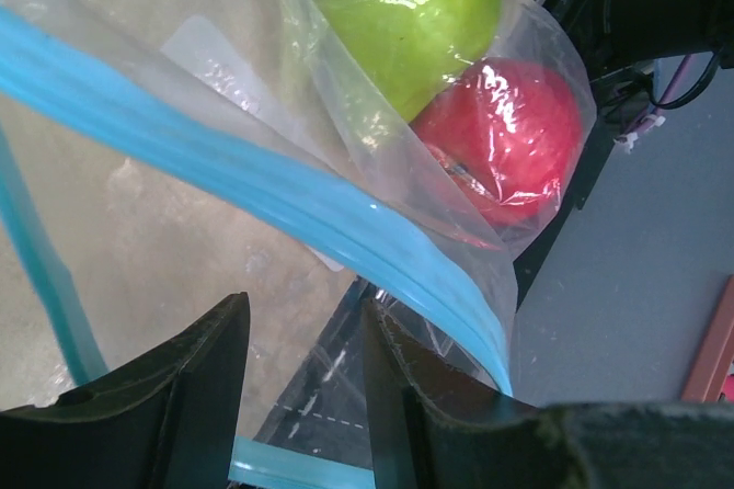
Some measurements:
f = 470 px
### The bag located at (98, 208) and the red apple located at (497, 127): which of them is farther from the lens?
red apple

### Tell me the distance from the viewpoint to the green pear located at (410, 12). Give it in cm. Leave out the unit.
17.7

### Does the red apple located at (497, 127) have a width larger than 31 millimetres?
Yes.

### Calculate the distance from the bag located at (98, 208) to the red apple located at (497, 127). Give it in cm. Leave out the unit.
15.9

